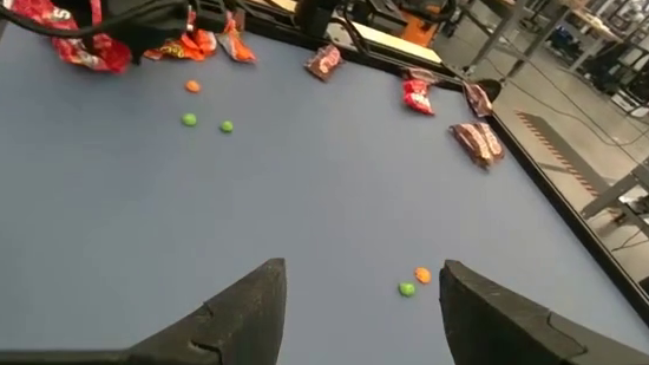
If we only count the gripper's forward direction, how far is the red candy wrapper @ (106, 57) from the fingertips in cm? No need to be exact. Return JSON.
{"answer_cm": 30}

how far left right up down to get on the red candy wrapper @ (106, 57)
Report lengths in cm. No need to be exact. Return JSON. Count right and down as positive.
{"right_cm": -23, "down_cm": -6}

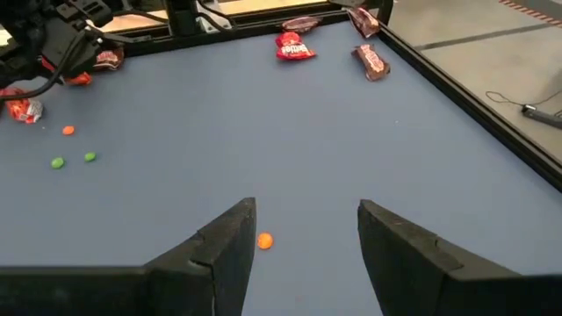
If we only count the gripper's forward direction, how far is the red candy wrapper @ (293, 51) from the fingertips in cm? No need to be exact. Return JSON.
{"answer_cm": 44}

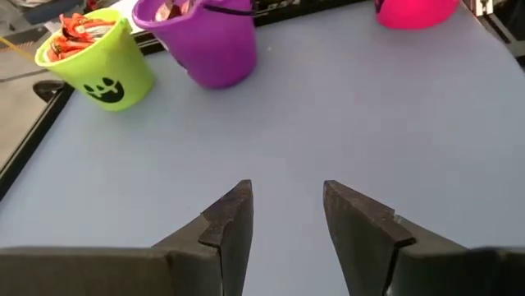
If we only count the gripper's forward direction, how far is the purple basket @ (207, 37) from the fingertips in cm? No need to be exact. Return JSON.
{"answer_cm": 26}

